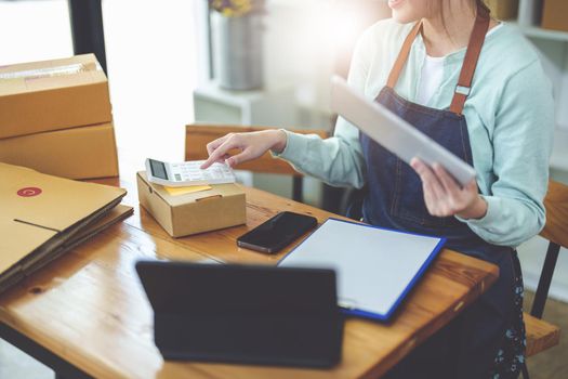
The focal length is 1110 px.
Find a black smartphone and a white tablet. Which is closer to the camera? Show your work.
Black smartphone: at (277, 232), depth ≈ 198.0 cm
White tablet: at (394, 131), depth ≈ 170.3 cm
Depths: 170.3 < 198.0
Answer: white tablet
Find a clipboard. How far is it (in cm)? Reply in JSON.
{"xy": [367, 263], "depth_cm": 185.5}
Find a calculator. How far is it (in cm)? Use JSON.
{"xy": [187, 173], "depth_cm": 205.6}
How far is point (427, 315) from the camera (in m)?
1.744
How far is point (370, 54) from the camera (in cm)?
224.7
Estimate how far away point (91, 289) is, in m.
1.827
